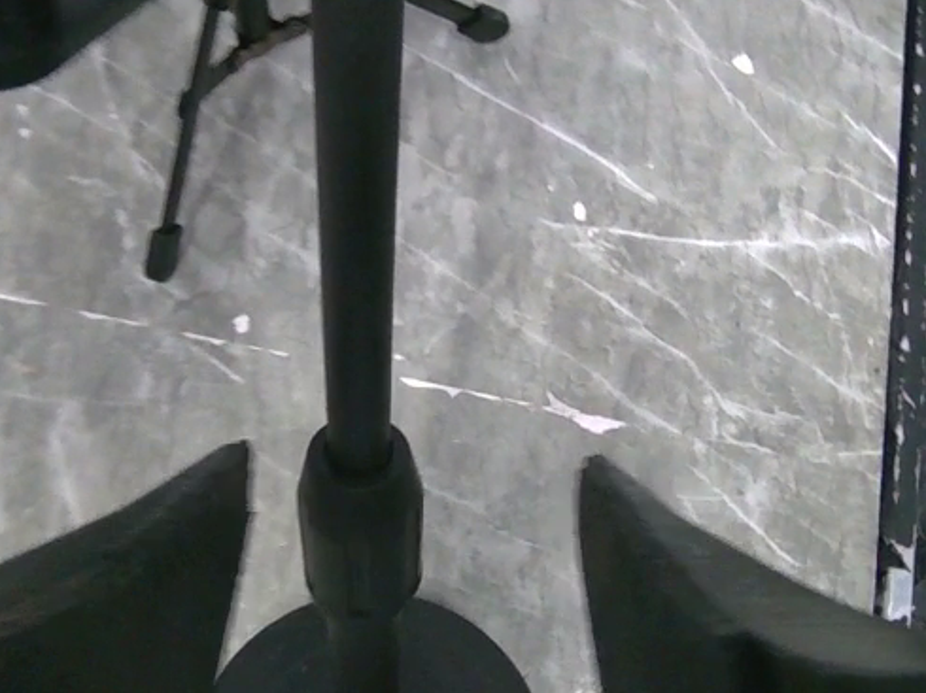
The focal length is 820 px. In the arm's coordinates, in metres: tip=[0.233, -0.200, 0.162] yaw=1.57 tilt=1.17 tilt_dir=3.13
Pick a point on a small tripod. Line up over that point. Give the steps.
Small tripod: at (257, 27)
Going straight down, the gripper lands at: (414, 468)
Offset right in the picture ~ -0.065 m
Offset up in the picture ~ 0.187 m
Picture right, in the arm's axes = (cos(yaw), sin(yaw)) = (cos(1.57), sin(1.57)) = (0.001, 1.000)
Picture up, in the arm's axes = (-sin(yaw), cos(yaw)) = (-1.000, 0.001)
Move = offset right * picture right + offset up * picture up = -0.065 * (0.001, 1.000) + 0.187 * (-1.000, 0.001) = (-0.187, -0.065) m
Target = tip + move = (0.233, -0.200) + (-0.187, -0.065) = (0.046, -0.265) m
Length of the move = sqrt((-0.187)**2 + (-0.065)**2) = 0.198 m
Lined up before moving (within 0.02 m)? 0.198 >= 0.02, so no
